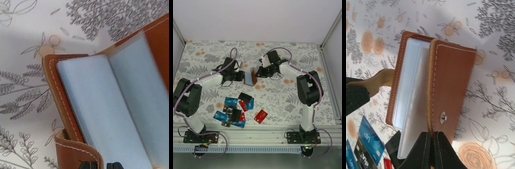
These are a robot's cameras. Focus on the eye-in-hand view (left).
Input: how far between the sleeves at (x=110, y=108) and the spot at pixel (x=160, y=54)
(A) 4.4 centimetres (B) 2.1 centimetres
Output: (A)
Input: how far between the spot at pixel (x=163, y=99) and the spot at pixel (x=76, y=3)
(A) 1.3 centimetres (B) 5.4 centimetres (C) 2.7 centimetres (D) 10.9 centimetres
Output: (D)
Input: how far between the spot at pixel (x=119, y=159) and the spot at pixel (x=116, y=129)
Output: 1.7 centimetres
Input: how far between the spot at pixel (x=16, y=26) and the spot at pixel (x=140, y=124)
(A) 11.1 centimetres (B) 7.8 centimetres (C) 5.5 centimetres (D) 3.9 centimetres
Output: (A)
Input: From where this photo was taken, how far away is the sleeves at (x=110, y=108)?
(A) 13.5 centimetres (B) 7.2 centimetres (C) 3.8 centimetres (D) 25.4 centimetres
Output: (A)
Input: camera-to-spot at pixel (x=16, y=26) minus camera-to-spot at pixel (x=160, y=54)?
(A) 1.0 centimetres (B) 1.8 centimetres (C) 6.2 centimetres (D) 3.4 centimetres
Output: (D)
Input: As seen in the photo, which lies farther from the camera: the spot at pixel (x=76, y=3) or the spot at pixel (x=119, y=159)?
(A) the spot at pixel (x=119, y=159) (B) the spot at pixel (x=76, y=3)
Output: (B)
